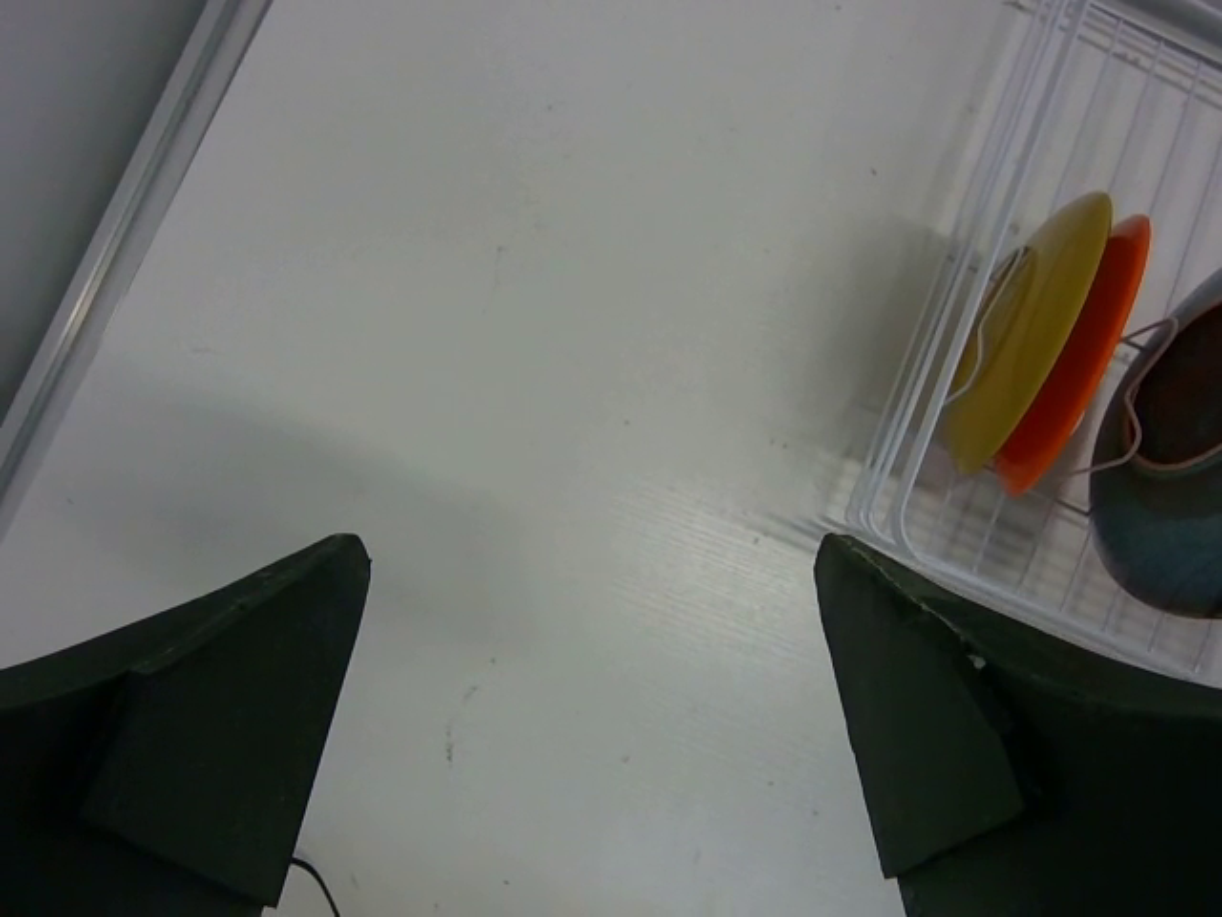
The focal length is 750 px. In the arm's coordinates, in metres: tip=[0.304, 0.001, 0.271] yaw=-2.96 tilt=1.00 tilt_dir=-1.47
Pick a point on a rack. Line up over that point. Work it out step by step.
Rack: pixel (915, 484)
Spot straight below the gripper: (549, 553)
Error right in the image ≈ 0.218 m
Error up in the image ≈ 0.038 m
Image right, in the arm's axes = (cos(yaw), sin(yaw)) = (cos(-2.96), sin(-2.96)) = (-0.984, -0.181)
Image up, in the arm's axes = (-sin(yaw), cos(yaw)) = (0.181, -0.984)
Move = error right × image right + error up × image up = 0.218 × (-0.984, -0.181) + 0.038 × (0.181, -0.984) = (-0.208, -0.077) m
Target = tip + move = (0.304, 0.001) + (-0.208, -0.077) = (0.096, -0.076) m
Distance to move = √((-0.208)² + (-0.077)²) = 0.222 m
Already lined up (within 0.02 m)? 0.222 ≥ 0.02, so no
